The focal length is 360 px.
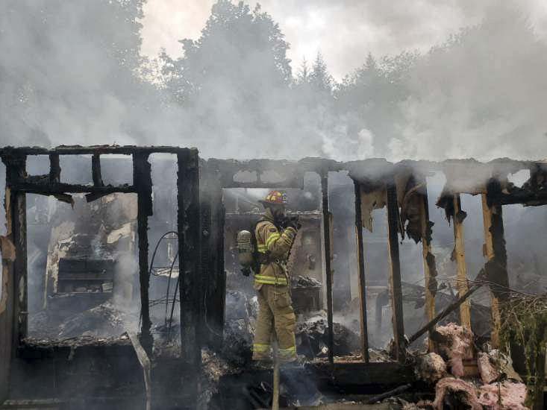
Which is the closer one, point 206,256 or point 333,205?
point 206,256

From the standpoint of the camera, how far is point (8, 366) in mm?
5012

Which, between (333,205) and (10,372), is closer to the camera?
(10,372)

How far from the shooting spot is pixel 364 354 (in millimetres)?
5333

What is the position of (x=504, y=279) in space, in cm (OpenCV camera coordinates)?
(347, 111, 546)

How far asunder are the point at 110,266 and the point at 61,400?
8234 mm

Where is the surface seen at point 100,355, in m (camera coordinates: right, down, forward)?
(-2.48, 2.17, 5.22)

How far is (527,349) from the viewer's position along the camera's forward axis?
10.1 feet

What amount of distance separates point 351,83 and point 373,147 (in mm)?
10019

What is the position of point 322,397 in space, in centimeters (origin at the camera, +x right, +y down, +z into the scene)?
(70, 274, 516)

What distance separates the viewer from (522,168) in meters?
5.55

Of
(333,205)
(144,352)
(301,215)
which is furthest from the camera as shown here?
(333,205)

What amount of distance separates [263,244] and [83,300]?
978 centimetres

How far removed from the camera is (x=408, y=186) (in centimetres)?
577

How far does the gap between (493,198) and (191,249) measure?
462 cm

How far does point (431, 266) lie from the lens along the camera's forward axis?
5651 mm

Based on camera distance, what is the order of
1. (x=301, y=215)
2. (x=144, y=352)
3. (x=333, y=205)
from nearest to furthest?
(x=144, y=352), (x=301, y=215), (x=333, y=205)

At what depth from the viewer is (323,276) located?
12994 mm

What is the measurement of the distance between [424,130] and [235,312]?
24.3 m

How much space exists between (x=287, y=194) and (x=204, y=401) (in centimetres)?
1294

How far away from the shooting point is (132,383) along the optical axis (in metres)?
5.20

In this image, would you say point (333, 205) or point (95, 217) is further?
point (333, 205)

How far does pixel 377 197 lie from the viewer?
574 cm
